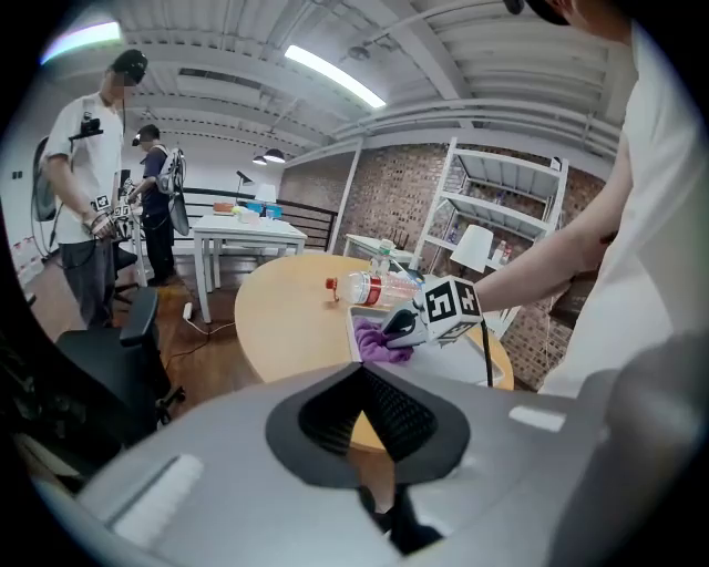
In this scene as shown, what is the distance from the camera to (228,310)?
125.6cm

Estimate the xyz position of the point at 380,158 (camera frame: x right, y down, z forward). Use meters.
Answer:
(0.389, -2.027, 2.378)

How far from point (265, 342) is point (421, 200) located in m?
2.30

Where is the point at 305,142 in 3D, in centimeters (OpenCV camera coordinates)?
(-136.2, -368.4, 354.8)

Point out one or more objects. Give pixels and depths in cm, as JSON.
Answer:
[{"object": "cloth", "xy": [381, 339], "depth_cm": 32.2}]

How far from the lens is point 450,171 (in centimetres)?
166.6

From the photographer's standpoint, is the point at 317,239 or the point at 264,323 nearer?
the point at 264,323

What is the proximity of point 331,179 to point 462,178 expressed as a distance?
8.713 feet

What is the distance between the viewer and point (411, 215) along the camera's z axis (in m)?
2.10

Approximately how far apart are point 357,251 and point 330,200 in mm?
1815

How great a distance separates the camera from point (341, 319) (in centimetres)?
42.1

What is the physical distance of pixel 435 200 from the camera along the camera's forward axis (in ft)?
4.22

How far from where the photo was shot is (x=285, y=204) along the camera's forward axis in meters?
2.57

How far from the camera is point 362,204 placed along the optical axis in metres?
2.71

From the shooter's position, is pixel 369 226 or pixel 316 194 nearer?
pixel 369 226

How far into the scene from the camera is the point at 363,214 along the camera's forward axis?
2699 millimetres

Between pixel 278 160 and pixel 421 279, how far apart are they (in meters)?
3.84
